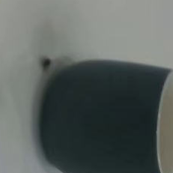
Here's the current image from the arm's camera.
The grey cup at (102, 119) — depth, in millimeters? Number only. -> 313
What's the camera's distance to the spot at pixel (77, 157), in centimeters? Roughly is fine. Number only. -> 33
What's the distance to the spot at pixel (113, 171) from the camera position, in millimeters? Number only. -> 318
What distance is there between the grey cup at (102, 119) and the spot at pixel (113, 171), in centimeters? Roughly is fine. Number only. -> 4
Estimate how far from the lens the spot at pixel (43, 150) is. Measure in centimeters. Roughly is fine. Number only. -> 35
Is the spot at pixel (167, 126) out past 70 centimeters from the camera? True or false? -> false
